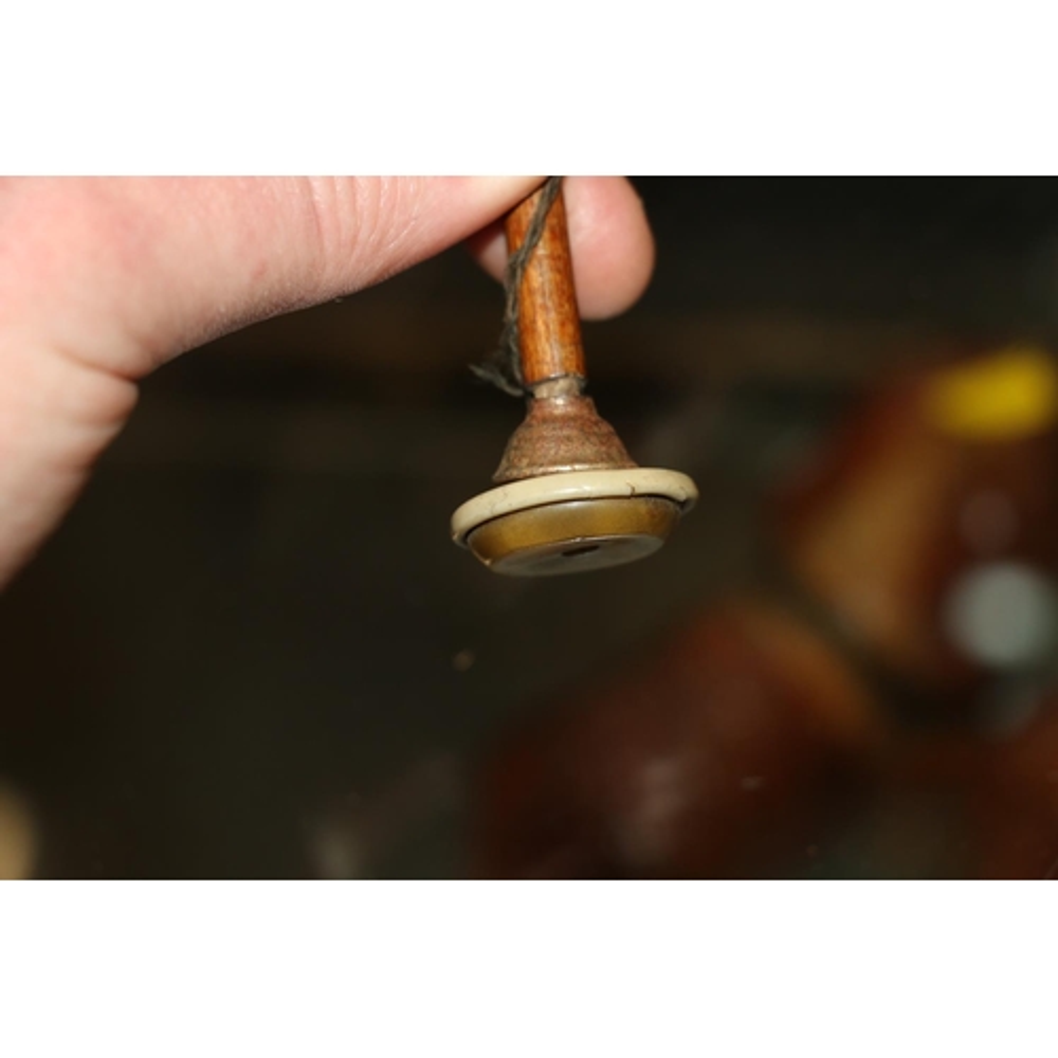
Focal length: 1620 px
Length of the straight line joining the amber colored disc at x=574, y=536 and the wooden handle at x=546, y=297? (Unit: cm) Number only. 3.2
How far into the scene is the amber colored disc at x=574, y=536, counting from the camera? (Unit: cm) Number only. 17.8
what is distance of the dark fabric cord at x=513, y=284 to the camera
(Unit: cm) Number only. 19.3
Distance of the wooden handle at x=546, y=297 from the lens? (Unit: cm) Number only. 19.2
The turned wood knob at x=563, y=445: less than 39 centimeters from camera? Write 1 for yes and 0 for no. 1
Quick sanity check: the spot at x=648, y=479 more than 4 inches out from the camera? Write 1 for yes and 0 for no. 1
